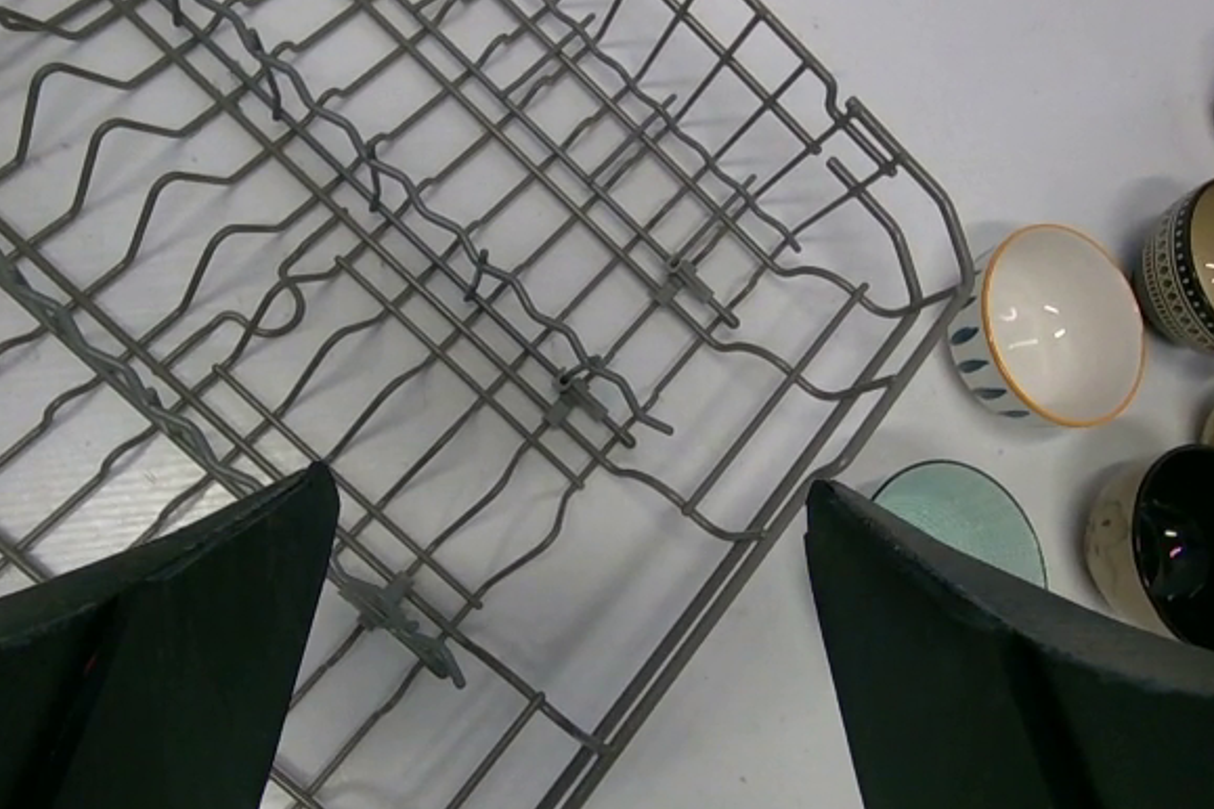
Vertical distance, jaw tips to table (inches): 9.0
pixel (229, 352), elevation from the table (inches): 0.0
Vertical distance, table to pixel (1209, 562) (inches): 1.2
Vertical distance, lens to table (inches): 14.7
